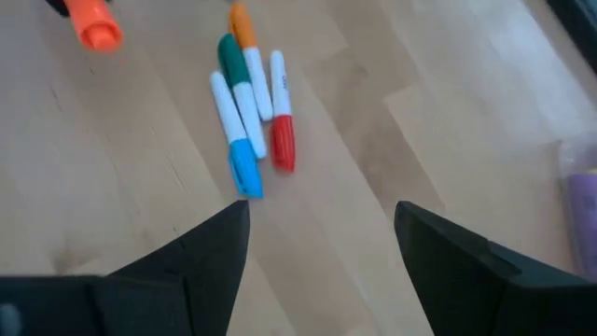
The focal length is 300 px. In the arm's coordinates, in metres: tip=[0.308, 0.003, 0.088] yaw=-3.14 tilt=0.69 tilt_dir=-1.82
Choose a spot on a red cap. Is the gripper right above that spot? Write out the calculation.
Red cap: pixel (283, 133)
Going straight down, the gripper lands at: (284, 237)
Offset right in the picture: about -0.005 m
Offset up in the picture: about 0.065 m
Picture right, in the arm's axes = (cos(yaw), sin(yaw)) = (cos(-3.14), sin(-3.14)) = (-1.000, -0.002)
Picture up, in the arm's axes = (-sin(yaw), cos(yaw)) = (0.002, -1.000)
Move = offset right * picture right + offset up * picture up = -0.005 * (-1.000, -0.002) + 0.065 * (0.002, -1.000) = (0.005, -0.065) m
Target = tip + move = (0.308, 0.003) + (0.005, -0.065) = (0.313, -0.062) m
Length of the move = sqrt(0.005^2 + (-0.065)^2) = 0.065 m
Lined up (within 0.02 m)? 0.065 >= 0.02, so no
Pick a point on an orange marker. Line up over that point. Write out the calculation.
Orange marker: pixel (90, 21)
Going straight down, the gripper lands at: (284, 237)
Offset right in the picture: about -0.099 m
Offset up in the picture: about 0.082 m
Picture right, in the arm's axes = (cos(yaw), sin(yaw)) = (cos(-3.14), sin(-3.14)) = (-1.000, -0.002)
Picture up, in the arm's axes = (-sin(yaw), cos(yaw)) = (0.002, -1.000)
Move = offset right * picture right + offset up * picture up = -0.099 * (-1.000, -0.002) + 0.082 * (0.002, -1.000) = (0.099, -0.082) m
Target = tip + move = (0.308, 0.003) + (0.099, -0.082) = (0.407, -0.079) m
Length of the move = sqrt(0.099^2 + (-0.082)^2) = 0.129 m
Lined up to begin with (within 0.02 m)? 0.129 >= 0.02, so no
